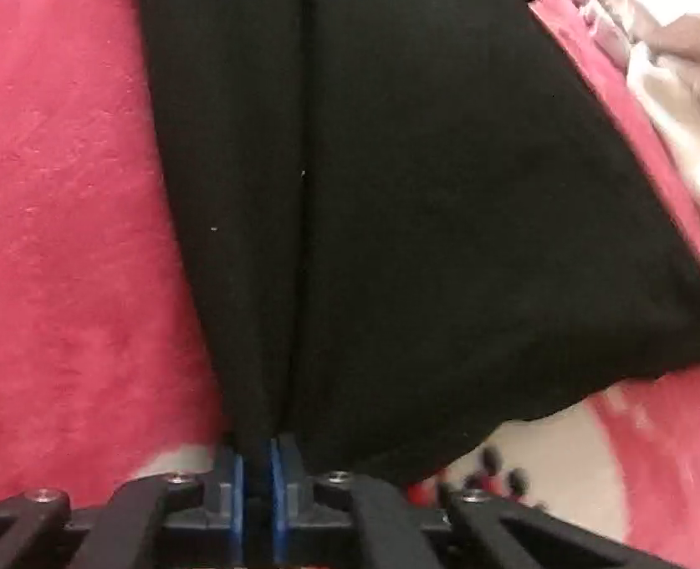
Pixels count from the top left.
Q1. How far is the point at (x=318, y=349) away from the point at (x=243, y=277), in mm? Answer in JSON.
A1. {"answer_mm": 31}

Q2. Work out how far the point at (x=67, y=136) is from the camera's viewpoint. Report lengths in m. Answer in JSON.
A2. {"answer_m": 0.169}

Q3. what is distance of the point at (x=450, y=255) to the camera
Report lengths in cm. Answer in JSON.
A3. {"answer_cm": 23.4}

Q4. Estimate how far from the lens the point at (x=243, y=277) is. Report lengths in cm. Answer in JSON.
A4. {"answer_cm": 17.6}

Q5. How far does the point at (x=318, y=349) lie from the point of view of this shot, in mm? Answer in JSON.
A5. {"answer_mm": 184}

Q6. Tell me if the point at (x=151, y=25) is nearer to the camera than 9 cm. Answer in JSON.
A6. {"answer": false}

